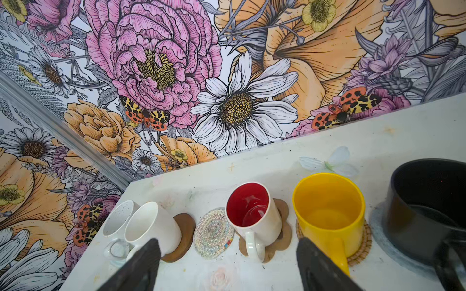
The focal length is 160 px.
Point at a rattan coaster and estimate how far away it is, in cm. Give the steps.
Location: (214, 233)
Edges: (203, 216), (221, 253)
Apparent span = √((221 − 203)² + (253 − 216)²) = 41 px
Physical span ≈ 9.5 cm
Distance from the camera = focal length × physical span / apparent span = 160 × 9.5 / 41 = 37.1 cm
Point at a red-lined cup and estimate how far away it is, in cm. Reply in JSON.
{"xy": [253, 214], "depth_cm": 34.3}
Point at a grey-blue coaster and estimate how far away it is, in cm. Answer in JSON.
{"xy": [416, 267], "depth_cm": 20.7}
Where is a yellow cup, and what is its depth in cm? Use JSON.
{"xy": [329, 205], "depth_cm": 27.3}
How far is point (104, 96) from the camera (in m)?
0.507
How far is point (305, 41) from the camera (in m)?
0.337
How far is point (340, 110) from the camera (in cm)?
42.2
